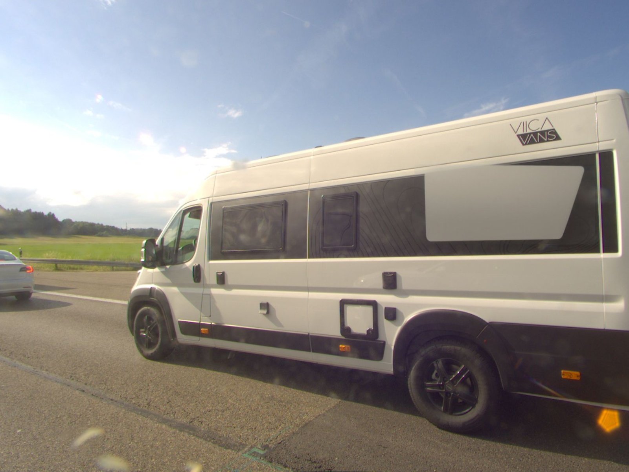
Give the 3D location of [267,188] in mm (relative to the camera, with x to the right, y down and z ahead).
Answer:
(-510, -487, 4200)

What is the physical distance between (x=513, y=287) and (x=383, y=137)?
1662 millimetres

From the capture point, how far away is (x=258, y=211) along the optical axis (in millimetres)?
4242

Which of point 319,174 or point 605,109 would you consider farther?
point 319,174

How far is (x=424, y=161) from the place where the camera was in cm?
324

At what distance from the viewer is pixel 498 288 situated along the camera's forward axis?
282cm

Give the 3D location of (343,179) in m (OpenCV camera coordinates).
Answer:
(0.27, -0.51, 3.66)

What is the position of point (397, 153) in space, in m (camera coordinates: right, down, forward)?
(0.73, -0.70, 3.39)

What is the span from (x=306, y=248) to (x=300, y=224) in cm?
27

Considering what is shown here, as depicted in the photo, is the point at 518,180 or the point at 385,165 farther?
the point at 385,165

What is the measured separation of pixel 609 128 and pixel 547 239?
0.81 m

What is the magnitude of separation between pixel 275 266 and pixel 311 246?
481 mm

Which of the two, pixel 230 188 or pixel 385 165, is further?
pixel 230 188

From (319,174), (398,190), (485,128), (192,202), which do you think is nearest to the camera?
(485,128)

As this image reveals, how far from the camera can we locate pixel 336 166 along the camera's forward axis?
3731mm

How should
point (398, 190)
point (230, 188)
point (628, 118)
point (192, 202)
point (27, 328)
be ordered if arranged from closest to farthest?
1. point (628, 118)
2. point (398, 190)
3. point (230, 188)
4. point (192, 202)
5. point (27, 328)

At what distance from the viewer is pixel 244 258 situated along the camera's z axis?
14.3ft

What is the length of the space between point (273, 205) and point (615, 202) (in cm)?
292

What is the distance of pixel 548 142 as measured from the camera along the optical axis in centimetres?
269

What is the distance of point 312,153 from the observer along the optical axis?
3.95 meters

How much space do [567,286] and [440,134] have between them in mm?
1488

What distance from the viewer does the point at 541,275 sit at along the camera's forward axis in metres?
2.66

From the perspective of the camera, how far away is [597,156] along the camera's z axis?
2531 mm
